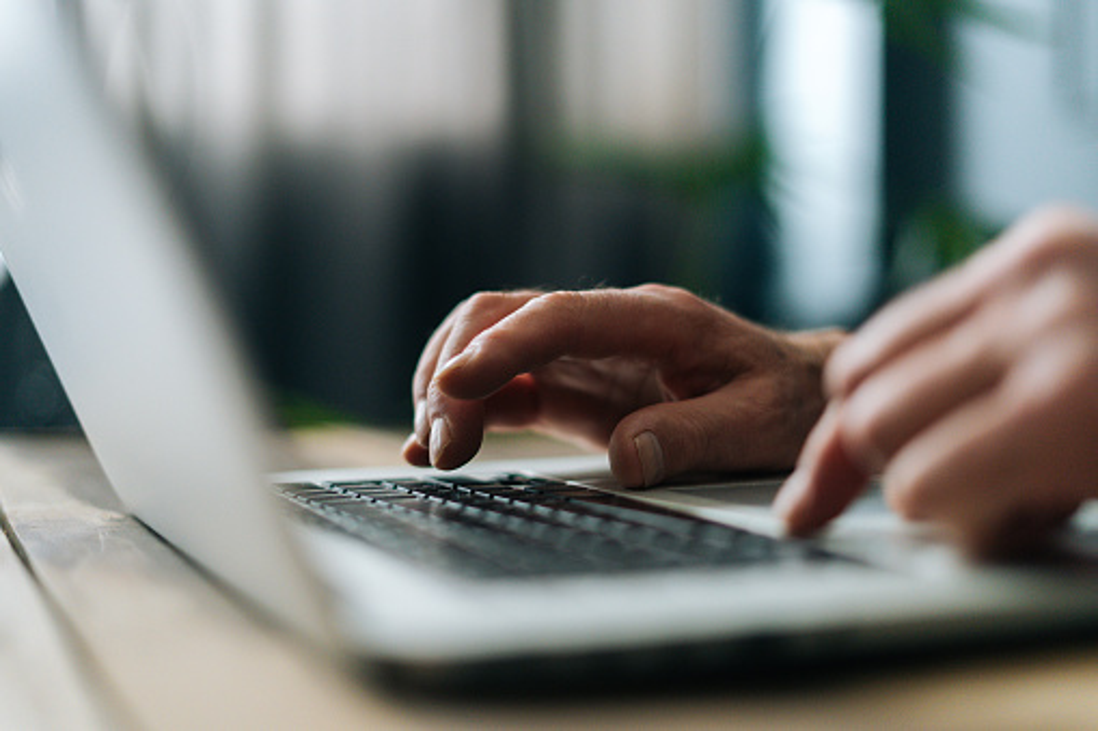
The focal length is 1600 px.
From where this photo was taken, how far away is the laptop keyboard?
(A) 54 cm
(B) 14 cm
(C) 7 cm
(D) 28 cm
(A)
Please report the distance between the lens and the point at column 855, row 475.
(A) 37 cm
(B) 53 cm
(B)
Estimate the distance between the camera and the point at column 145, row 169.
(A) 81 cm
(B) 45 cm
(B)
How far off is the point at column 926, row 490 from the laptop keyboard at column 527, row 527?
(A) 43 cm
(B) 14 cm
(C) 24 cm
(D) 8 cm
(B)
